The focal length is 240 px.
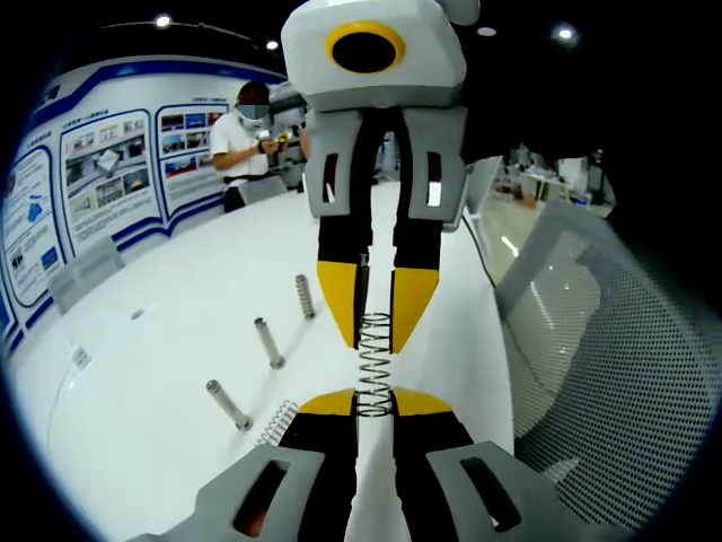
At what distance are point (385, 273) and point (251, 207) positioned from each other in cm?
106.8

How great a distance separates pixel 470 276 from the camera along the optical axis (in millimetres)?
371

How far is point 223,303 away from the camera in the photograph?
0.33 metres

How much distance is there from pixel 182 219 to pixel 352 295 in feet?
7.88

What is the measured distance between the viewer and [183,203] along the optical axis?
5.440 feet

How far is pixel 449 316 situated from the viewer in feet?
0.93

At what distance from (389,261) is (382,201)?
0.59 m

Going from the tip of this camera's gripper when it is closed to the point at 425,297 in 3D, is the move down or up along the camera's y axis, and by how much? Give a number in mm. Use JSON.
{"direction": "up", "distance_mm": 50}

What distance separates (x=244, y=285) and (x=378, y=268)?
24.0 centimetres

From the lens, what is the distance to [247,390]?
0.19 m

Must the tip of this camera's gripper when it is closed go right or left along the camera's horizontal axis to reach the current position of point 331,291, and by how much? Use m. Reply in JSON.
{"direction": "left", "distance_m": 0.021}

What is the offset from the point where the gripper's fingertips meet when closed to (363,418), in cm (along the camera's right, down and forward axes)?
(-0.7, 5.7, 5.7)

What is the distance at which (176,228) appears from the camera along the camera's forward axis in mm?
1651

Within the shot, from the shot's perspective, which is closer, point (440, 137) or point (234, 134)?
point (440, 137)

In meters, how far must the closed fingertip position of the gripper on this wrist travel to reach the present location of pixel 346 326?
0.04

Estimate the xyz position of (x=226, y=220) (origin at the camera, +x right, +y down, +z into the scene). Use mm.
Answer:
(-648, -263, 937)

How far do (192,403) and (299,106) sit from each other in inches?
128.21

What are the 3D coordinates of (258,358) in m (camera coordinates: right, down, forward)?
(-0.120, 0.088, 0.234)

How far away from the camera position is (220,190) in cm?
205.0

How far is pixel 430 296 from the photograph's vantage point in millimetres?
105

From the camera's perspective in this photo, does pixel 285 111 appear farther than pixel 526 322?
Yes

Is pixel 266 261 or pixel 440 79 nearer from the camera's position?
pixel 440 79

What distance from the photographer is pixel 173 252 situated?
62.1 cm

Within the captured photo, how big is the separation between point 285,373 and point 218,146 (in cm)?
150.4

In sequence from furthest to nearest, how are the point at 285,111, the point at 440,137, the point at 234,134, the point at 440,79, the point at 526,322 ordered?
the point at 285,111 > the point at 234,134 > the point at 526,322 > the point at 440,137 > the point at 440,79

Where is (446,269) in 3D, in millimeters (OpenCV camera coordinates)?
(135, -15, 396)

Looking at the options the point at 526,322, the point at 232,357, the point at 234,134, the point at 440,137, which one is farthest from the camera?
the point at 234,134
